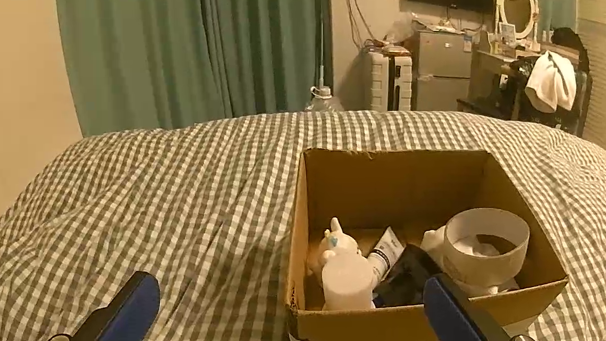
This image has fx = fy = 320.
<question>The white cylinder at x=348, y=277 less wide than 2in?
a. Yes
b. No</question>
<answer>a</answer>
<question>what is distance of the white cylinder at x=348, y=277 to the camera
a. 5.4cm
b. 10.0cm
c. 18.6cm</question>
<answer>c</answer>
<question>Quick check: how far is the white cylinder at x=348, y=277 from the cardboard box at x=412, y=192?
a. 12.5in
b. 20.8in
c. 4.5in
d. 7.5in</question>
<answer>d</answer>
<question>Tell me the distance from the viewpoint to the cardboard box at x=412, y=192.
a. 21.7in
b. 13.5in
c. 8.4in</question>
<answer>b</answer>
